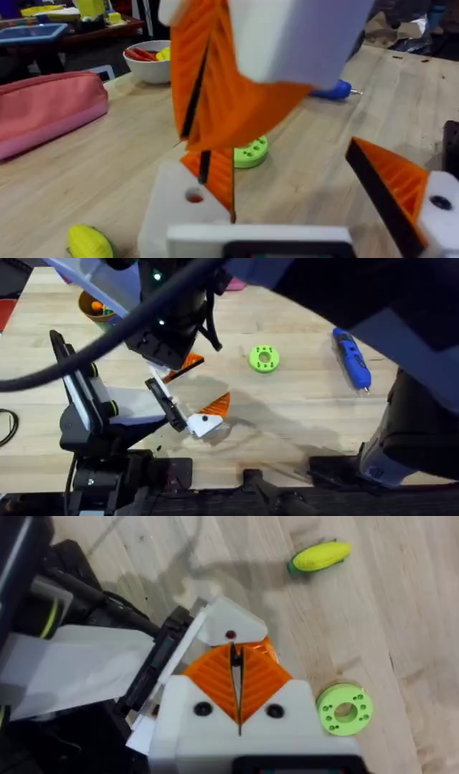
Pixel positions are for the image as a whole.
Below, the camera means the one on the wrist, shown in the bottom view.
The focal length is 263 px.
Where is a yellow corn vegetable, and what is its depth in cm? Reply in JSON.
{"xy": [320, 556], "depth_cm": 35.9}
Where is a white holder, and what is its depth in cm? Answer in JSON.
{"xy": [230, 627], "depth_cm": 22.0}
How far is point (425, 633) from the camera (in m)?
0.420
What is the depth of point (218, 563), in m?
0.388
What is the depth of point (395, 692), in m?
0.442
